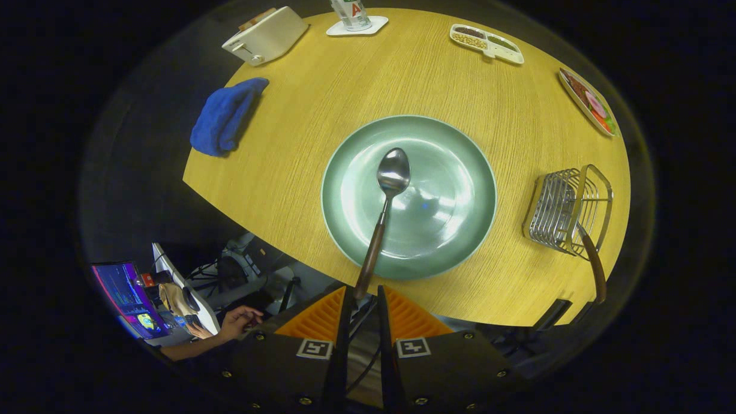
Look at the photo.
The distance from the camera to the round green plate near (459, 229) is 21.5 cm.
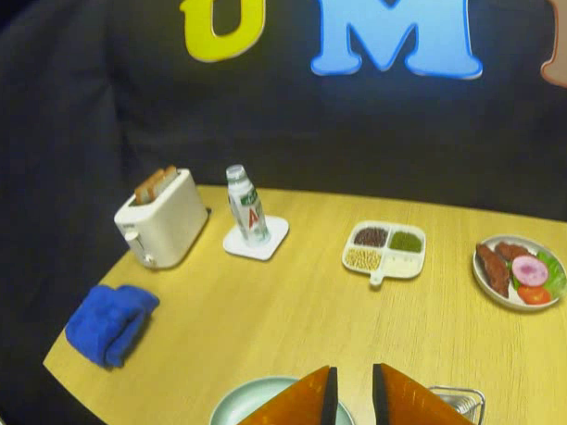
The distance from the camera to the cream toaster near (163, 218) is 59.8 cm.
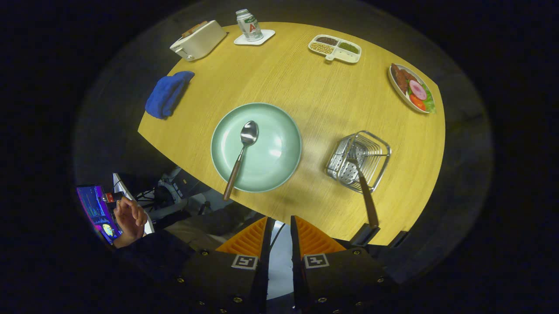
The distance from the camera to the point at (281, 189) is 30.9 cm.
